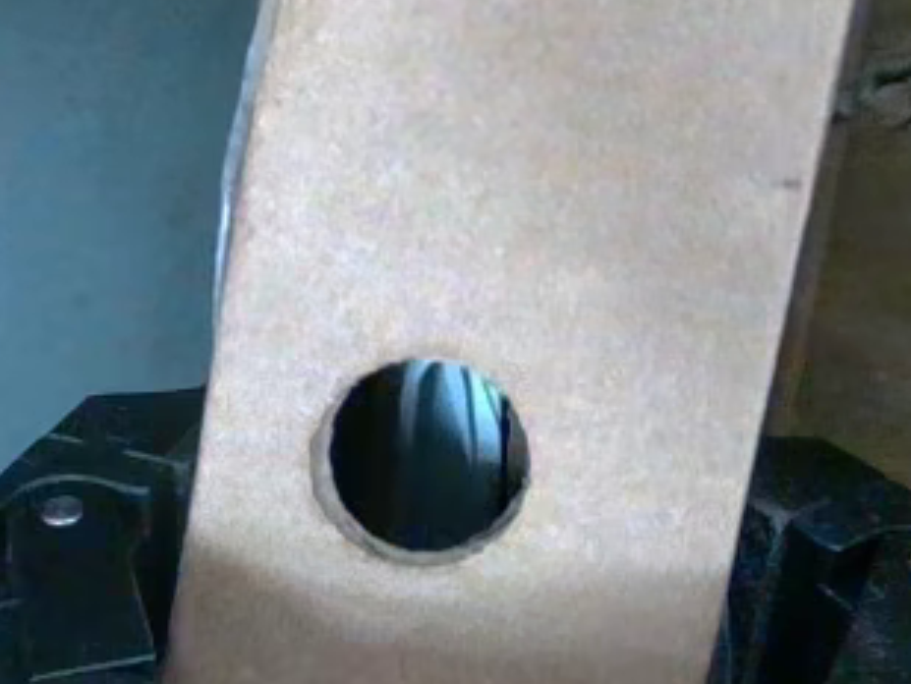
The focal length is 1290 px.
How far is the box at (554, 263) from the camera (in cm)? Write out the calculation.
Real size ≈ 5.0 cm
Endpoints: (235, 200), (788, 310)
Apparent size = √((788 - 235)² + (310 - 200)²) = 564 px
Depth = focal length · real size / apparent size = 1290 · 5.0 / 564 = 11.4 cm
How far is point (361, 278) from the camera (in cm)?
11.5
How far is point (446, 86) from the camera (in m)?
0.11
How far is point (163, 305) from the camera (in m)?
0.31
